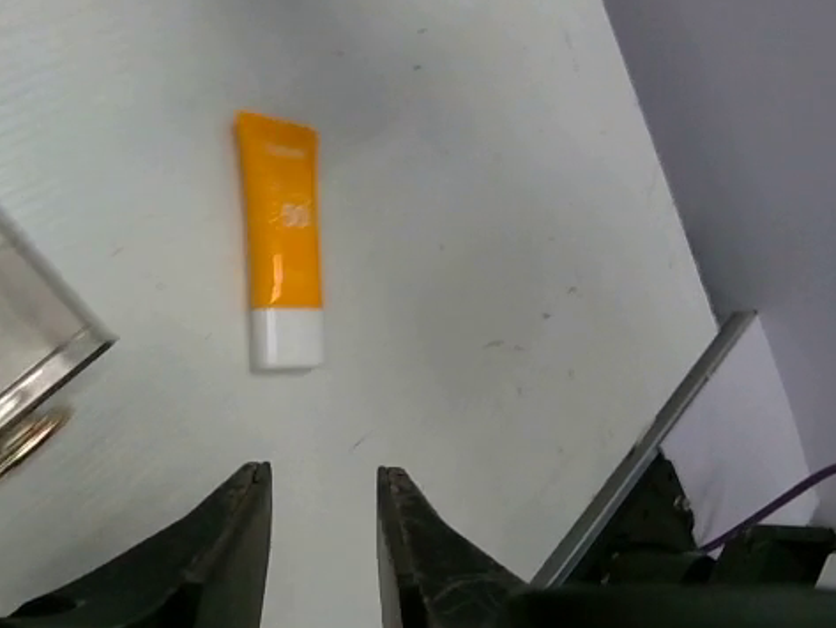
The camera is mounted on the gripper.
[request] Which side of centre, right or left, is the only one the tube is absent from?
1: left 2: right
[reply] 2
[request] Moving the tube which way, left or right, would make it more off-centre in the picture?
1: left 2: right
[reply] 1
